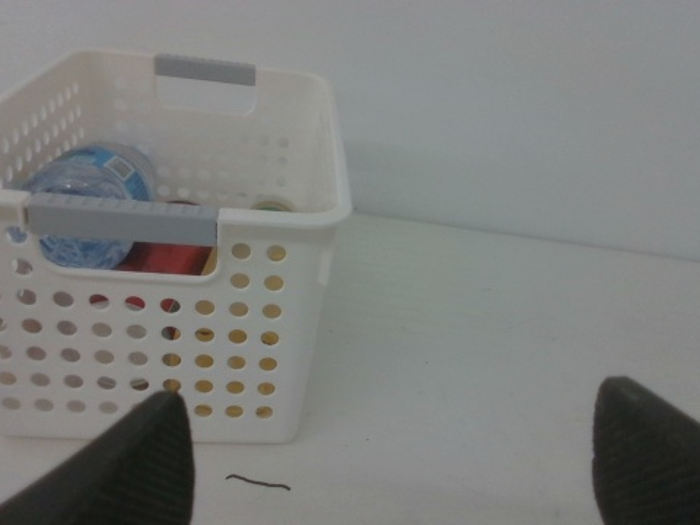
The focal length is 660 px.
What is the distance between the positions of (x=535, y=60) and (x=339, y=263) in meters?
0.241

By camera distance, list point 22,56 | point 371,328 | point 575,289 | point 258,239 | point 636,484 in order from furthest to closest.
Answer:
1. point 22,56
2. point 575,289
3. point 371,328
4. point 258,239
5. point 636,484

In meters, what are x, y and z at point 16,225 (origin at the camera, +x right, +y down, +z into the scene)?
(-0.127, -0.014, 0.259)

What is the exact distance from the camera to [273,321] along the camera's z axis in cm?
30.1

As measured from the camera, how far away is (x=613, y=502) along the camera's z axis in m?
0.109

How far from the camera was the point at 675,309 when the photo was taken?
21.20 inches

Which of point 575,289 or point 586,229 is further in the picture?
point 586,229

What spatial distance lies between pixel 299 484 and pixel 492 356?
0.177 meters

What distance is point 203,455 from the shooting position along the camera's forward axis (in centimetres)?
35.2

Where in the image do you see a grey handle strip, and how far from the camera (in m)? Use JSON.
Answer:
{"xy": [204, 69], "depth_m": 0.495}

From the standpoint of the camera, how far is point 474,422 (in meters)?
0.396

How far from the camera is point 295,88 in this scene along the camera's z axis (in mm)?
501

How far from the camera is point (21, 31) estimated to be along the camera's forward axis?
0.598m

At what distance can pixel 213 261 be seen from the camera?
0.287m

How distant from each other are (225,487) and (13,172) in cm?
20.7

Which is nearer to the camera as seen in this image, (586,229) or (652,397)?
(652,397)

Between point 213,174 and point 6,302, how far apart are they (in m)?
0.271

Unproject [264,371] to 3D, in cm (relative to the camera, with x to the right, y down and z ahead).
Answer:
(-4.1, 5.2, 31.9)
